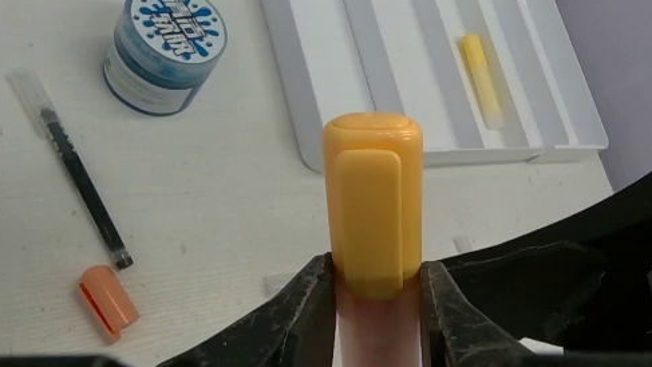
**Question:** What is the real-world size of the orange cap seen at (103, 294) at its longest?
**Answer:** 3.9 centimetres

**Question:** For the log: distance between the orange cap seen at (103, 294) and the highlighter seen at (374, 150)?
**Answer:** 26.1 centimetres

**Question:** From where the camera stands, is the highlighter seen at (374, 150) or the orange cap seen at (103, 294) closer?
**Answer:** the highlighter

